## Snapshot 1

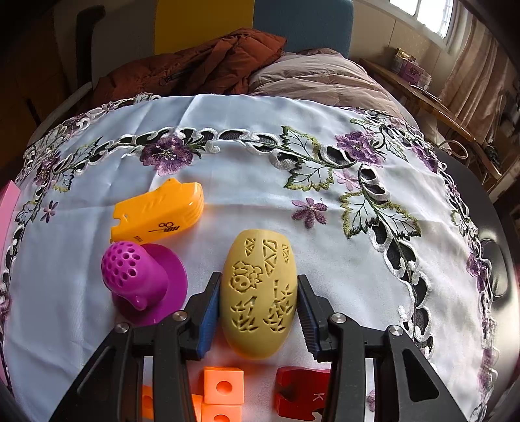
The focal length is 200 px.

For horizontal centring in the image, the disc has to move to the right.
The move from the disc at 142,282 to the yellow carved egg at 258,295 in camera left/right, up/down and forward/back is 57 millimetres right, 7 millimetres down and 12 millimetres forward.
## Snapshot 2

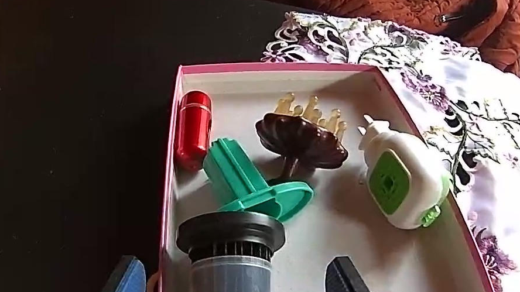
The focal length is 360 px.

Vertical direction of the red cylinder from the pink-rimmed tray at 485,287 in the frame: up
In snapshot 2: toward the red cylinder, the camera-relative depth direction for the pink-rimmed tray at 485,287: farther
